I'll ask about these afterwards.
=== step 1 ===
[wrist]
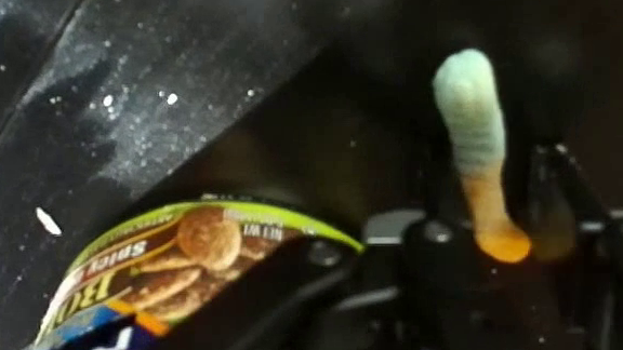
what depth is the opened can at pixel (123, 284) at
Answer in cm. 15.3 cm.
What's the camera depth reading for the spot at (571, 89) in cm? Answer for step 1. 15.7 cm.
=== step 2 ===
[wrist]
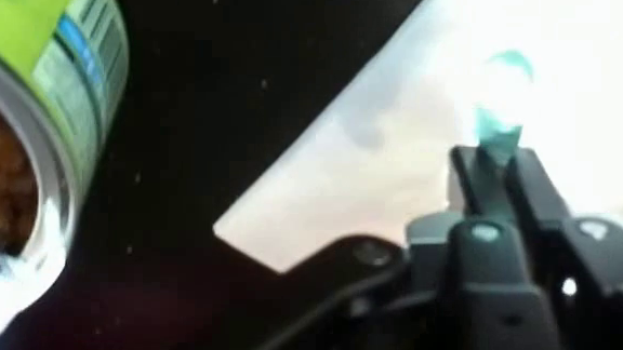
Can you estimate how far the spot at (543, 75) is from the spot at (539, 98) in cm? 0.7 cm.
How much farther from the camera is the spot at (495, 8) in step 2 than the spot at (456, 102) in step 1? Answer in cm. 4.8 cm.
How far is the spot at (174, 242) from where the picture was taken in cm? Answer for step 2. 24.5 cm.
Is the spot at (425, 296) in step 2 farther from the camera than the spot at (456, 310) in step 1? Yes.
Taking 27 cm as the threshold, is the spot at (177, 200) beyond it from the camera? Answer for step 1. No.
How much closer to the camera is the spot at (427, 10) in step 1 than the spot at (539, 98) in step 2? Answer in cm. 6.6 cm.
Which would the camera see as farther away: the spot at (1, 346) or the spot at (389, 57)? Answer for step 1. The spot at (1, 346).
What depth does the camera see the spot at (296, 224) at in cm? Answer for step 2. 24.0 cm.
